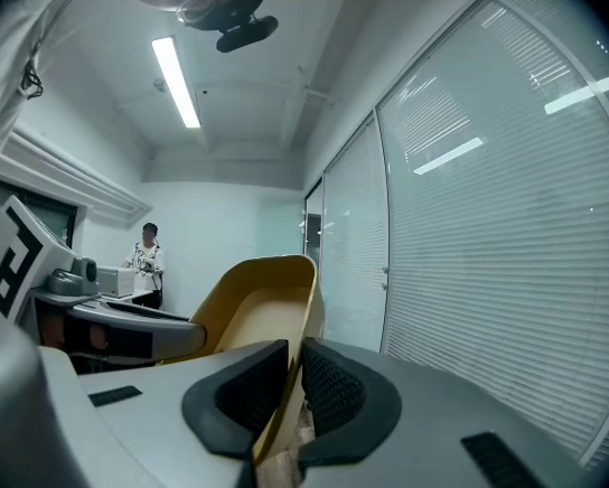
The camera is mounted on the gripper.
how far is it the surface at column 315, row 174 to the surface at column 198, row 243
In meters, please. Round it.
Answer: 2.1
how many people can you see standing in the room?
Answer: there's one person standing in the room.
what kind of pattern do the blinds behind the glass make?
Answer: thin horizontal stripes
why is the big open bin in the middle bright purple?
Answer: it isn't purple, it's a mustard yellow color.
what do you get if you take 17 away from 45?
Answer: 45 minus 17 is 28.
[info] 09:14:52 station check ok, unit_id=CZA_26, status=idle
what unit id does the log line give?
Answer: the unit id is CZA_26.
